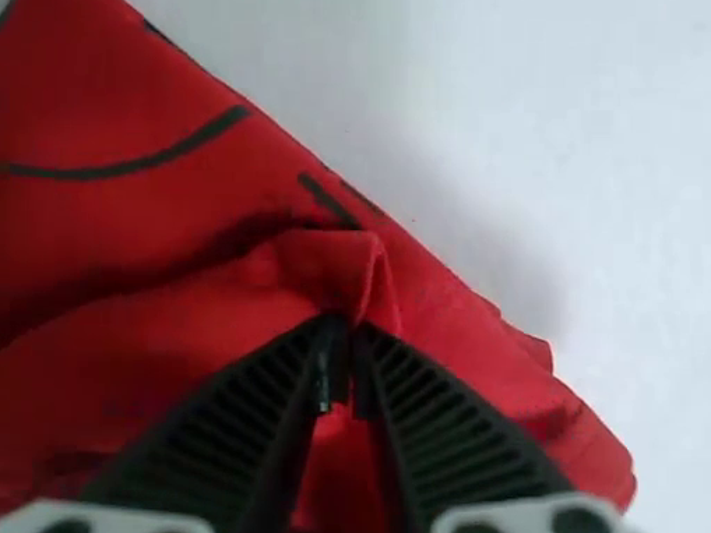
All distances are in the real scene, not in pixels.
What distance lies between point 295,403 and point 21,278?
0.242 ft

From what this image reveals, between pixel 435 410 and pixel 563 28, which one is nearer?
pixel 435 410

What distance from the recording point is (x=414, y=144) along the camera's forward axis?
0.153 metres

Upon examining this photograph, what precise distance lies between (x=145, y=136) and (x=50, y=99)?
0.066ft

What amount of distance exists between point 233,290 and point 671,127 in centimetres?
11.4

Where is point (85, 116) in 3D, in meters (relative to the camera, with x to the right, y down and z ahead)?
(-0.056, -0.032, 0.134)

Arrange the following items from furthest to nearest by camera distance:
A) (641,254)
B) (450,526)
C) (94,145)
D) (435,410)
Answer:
(641,254), (94,145), (435,410), (450,526)

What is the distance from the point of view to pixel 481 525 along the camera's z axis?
7.6cm

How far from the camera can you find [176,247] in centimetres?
14.1

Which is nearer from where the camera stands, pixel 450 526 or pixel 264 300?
pixel 450 526

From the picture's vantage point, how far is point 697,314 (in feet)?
0.550

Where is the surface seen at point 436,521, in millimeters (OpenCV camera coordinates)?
(10, 32, 80)

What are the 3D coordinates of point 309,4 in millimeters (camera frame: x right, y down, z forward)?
(-11, -60, 143)

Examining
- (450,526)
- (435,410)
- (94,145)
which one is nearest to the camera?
(450,526)

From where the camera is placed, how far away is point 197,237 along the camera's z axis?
0.141 meters

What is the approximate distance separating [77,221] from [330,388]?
6.5cm

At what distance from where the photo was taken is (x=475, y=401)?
4.09 inches

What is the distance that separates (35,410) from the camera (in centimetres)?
14.0

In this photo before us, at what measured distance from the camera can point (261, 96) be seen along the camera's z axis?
149 millimetres

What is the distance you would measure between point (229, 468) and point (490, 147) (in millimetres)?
100

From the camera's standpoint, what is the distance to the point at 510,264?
6.38 inches

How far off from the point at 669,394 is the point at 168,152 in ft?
0.478

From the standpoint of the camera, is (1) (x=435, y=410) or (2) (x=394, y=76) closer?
(1) (x=435, y=410)
